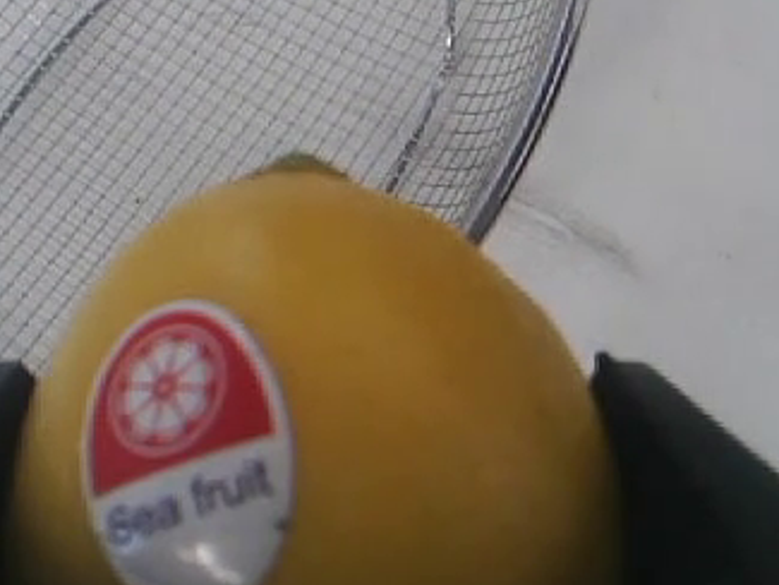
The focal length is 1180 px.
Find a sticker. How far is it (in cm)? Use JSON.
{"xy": [188, 430], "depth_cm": 9.5}
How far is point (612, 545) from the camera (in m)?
0.101
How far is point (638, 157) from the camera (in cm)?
35.1
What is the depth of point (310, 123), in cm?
37.2
